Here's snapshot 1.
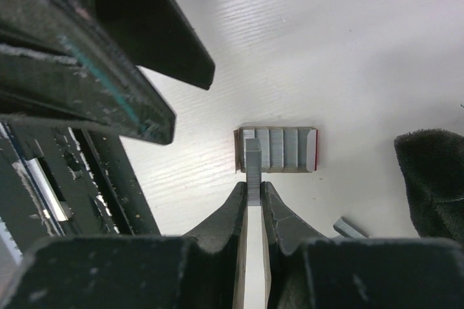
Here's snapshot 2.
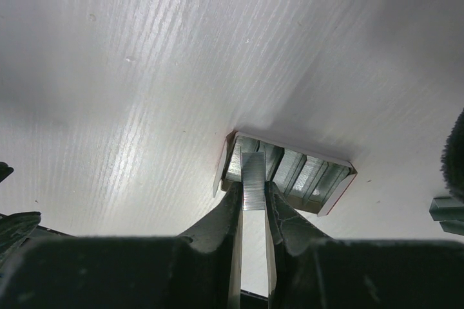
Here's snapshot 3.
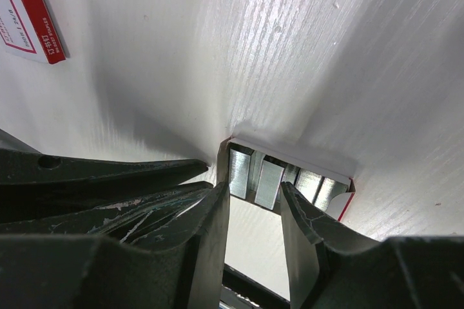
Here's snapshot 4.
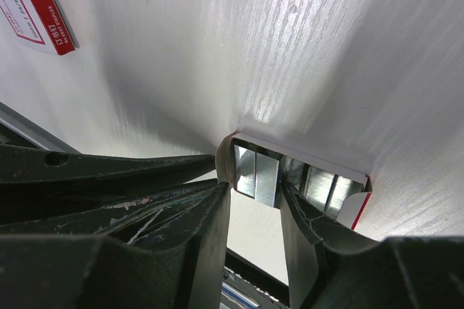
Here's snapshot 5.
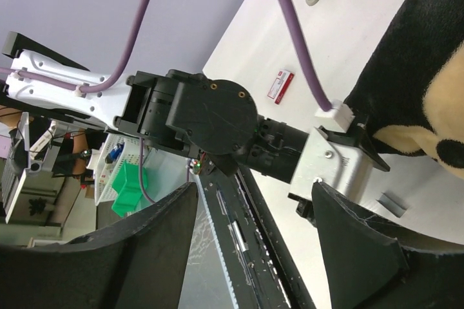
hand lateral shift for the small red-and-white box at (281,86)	right by 5.0 centimeters
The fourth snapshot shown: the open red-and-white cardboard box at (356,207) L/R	right
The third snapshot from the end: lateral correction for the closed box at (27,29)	left
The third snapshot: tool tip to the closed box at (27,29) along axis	6.7 centimeters
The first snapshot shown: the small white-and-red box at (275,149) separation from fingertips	10.8 centimeters
